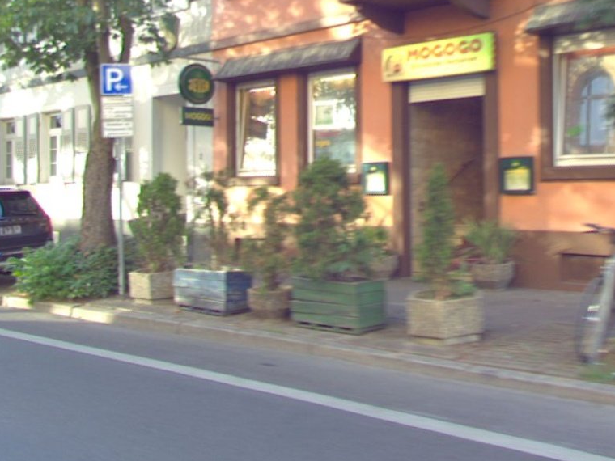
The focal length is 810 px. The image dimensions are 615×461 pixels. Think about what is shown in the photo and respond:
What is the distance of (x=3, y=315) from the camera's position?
37.9 feet

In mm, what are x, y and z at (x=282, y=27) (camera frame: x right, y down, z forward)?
(-429, -3506, 14285)

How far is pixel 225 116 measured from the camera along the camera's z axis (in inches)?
619

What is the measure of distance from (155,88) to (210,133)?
6.86 feet

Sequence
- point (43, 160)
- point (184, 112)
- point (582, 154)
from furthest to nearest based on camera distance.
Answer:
point (43, 160) > point (184, 112) > point (582, 154)

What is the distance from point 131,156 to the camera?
59.2 feet

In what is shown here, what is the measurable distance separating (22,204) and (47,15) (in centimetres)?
471

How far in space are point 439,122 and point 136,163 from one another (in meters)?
7.65

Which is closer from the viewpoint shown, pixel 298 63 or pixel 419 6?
pixel 419 6

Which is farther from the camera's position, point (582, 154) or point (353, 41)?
point (353, 41)

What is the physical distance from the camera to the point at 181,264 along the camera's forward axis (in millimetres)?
10820

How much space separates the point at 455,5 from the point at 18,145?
560 inches

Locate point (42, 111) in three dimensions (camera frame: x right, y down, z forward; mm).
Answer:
(-6622, -2963, 20987)

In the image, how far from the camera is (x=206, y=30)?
15996 mm

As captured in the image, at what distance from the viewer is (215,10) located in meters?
15.8

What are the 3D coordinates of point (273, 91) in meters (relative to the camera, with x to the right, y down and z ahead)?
(-0.63, -2.59, 15.43)

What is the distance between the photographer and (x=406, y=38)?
12.3 metres

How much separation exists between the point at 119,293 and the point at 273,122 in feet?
14.2

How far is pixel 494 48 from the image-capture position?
11049 mm

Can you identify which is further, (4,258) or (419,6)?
(4,258)

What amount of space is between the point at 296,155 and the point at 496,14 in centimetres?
457

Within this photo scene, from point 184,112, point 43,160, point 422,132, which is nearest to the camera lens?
point 422,132

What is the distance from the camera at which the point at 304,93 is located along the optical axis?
14.1m
